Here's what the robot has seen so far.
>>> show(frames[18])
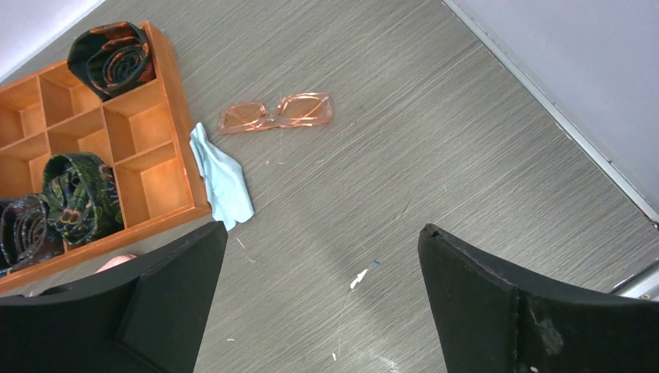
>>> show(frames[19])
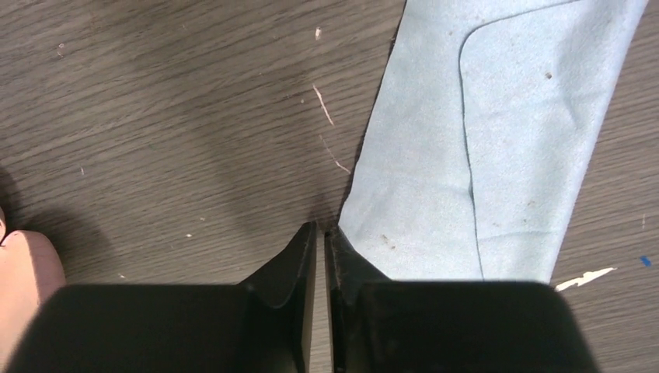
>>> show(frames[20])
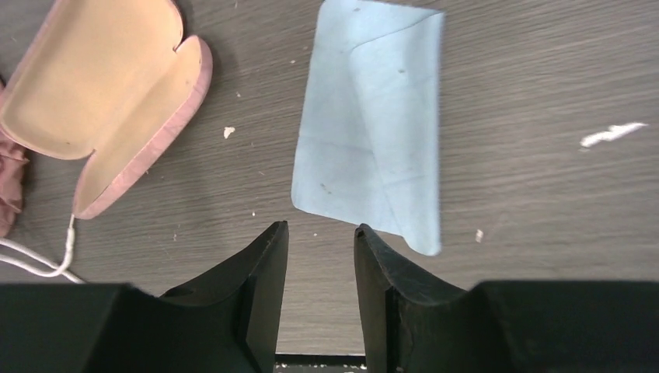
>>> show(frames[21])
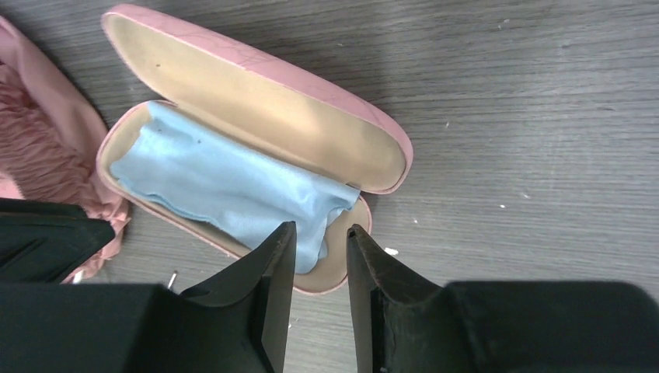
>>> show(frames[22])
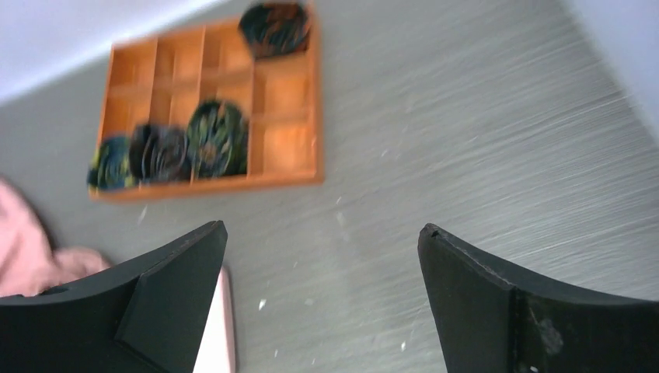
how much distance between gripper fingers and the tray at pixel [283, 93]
Around 15.5 in
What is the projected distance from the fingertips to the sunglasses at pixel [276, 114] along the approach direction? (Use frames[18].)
Around 10.3 in
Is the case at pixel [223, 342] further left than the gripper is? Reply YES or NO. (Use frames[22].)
YES
